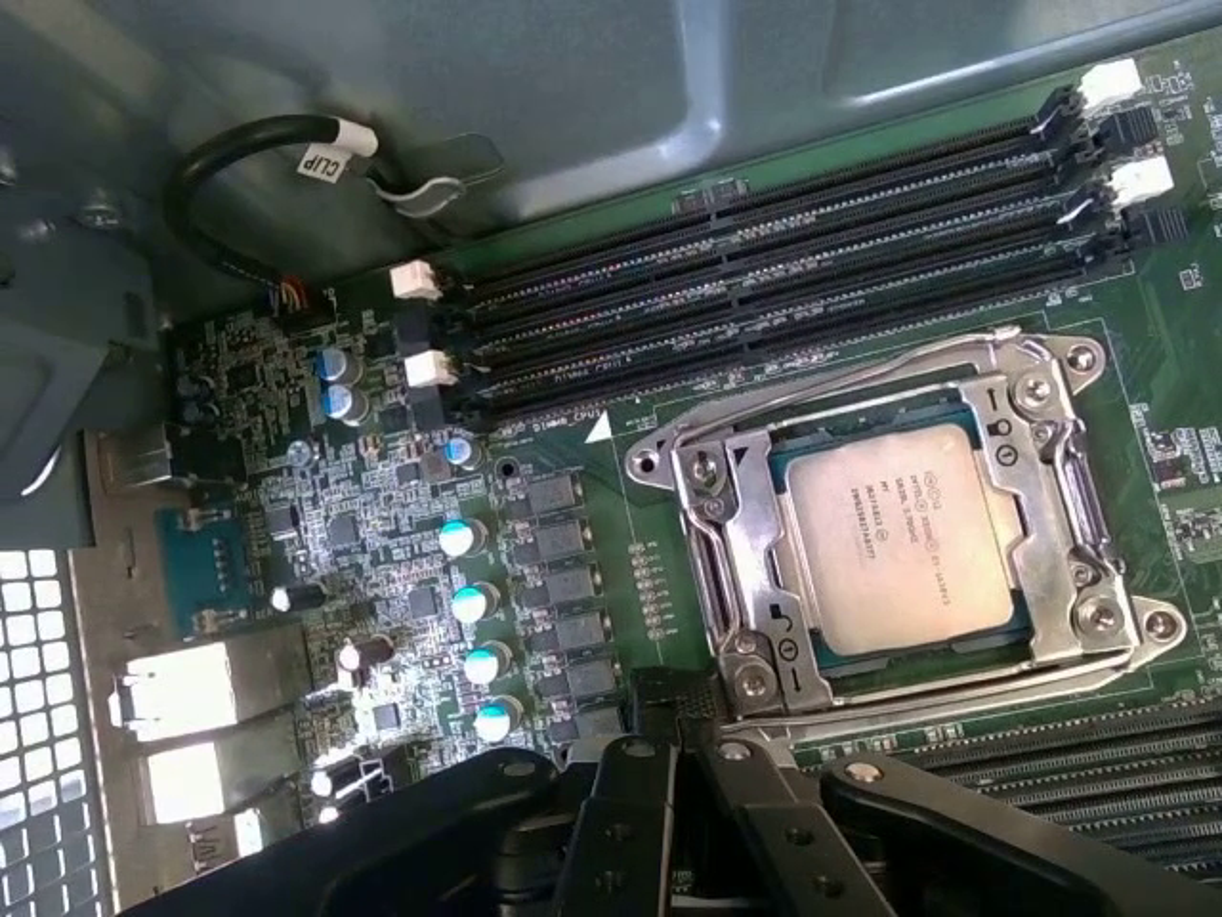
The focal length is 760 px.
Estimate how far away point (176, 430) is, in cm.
16.7
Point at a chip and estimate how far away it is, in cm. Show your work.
Location: (902, 564)
Edges: (880, 435), (917, 644)
Size in pixels = √((917 − 880)² + (644 − 435)²) = 212 px
Physical size ≈ 4.3 cm
Depth = focal length × physical size / size in pixels = 760 × 4.3 / 212 = 15.4 cm
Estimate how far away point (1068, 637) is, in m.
0.15
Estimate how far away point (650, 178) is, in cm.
17.3
